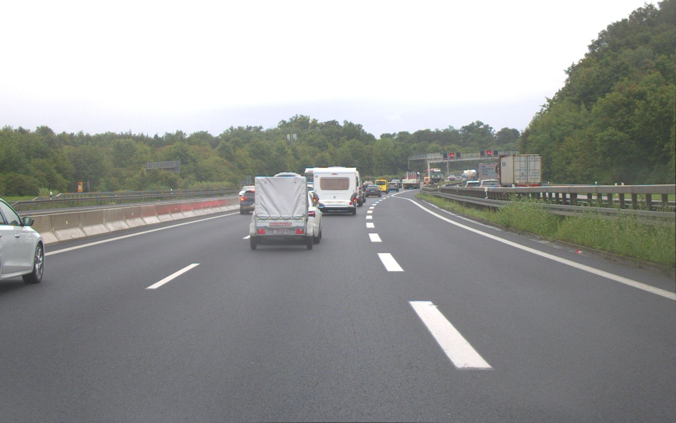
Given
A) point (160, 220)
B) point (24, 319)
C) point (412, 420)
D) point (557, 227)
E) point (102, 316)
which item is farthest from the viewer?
point (160, 220)

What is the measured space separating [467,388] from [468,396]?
32 cm

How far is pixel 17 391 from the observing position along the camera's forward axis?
9.14 m

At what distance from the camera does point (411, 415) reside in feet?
26.7

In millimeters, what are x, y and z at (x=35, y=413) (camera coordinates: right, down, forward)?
(-2050, 1395, 8231)

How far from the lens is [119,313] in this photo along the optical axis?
14822 millimetres

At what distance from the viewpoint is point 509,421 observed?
7977 millimetres

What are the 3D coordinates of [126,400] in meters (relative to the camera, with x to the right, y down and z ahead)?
(-1.51, 1.39, 8.70)

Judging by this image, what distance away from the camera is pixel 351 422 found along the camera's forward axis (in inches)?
314

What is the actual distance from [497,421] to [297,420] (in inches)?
52.0

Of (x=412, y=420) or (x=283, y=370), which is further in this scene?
(x=283, y=370)

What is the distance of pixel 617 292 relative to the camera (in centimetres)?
1749

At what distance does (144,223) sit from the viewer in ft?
146

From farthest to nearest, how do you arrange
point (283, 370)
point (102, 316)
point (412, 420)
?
point (102, 316) → point (283, 370) → point (412, 420)

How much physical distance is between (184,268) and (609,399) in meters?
14.7

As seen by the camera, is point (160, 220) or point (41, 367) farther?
point (160, 220)

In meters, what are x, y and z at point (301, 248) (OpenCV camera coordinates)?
(-0.82, 1.00, 29.27)

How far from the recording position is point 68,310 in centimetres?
1518

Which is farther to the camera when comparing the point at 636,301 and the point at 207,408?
the point at 636,301

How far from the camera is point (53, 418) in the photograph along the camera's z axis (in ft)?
26.5

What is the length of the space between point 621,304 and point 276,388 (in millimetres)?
7659

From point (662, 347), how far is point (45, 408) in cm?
601

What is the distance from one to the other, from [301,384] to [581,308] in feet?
21.8
